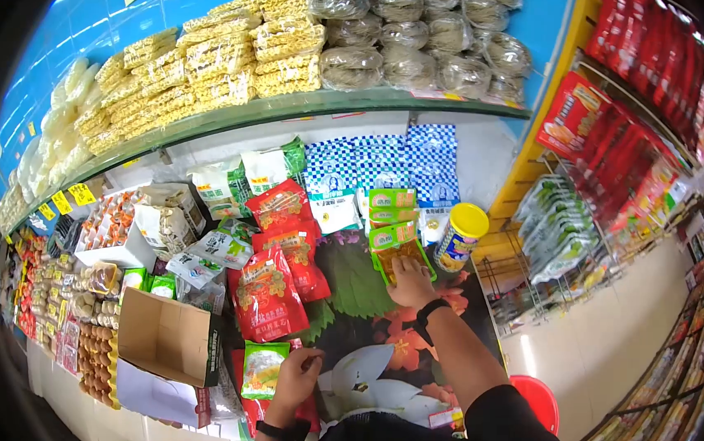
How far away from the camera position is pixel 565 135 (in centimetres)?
32.3

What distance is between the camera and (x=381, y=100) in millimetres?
367

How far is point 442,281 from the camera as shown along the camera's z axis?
0.678 metres

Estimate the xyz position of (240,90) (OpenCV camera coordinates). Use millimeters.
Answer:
(-177, -203, 333)

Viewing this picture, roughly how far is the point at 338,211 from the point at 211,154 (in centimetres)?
46.9

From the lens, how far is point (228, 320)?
1.935ft

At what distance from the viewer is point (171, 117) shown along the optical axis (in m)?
0.353

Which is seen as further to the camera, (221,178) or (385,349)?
(221,178)

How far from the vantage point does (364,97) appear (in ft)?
1.210

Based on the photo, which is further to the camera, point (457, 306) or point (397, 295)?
point (457, 306)

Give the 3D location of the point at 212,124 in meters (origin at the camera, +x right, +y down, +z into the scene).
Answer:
(-0.230, -0.156, 0.349)

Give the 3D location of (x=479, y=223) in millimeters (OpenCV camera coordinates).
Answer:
(305, 6, 557)

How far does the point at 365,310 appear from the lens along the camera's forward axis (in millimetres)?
626

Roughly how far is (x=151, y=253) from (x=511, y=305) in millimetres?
1148

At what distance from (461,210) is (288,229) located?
1.580 feet

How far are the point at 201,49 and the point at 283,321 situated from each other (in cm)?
58.7

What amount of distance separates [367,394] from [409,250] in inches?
16.39

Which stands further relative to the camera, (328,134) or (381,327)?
(328,134)

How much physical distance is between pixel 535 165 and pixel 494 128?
0.143m

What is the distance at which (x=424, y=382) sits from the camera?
0.507 m

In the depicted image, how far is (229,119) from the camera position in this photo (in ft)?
1.148
